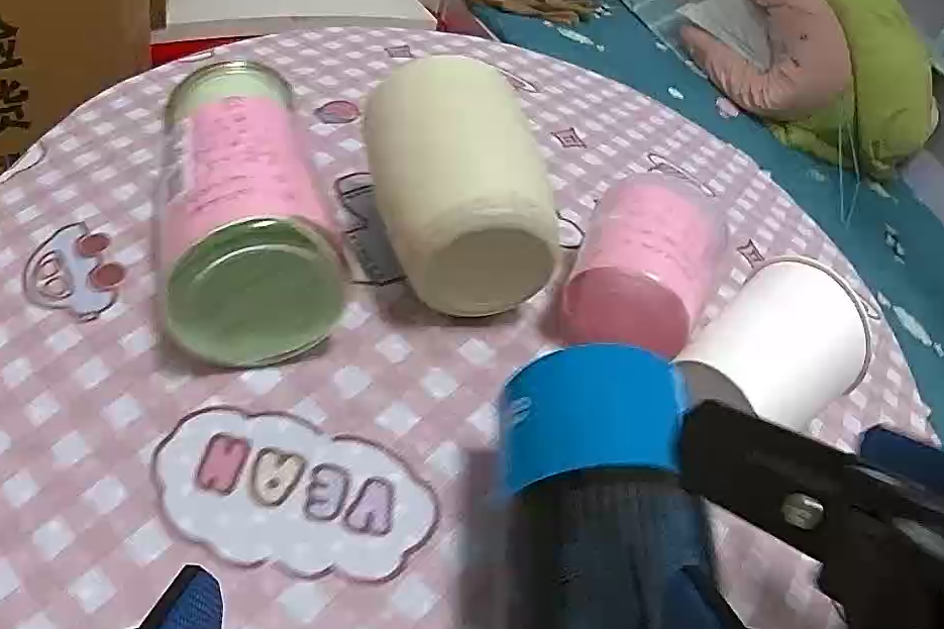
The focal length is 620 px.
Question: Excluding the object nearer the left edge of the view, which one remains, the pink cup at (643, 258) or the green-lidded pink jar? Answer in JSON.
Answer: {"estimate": "the pink cup"}

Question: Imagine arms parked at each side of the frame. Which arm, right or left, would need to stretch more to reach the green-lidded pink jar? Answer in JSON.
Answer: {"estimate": "right"}

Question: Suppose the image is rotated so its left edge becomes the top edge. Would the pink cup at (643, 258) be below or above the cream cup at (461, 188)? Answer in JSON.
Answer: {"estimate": "below"}

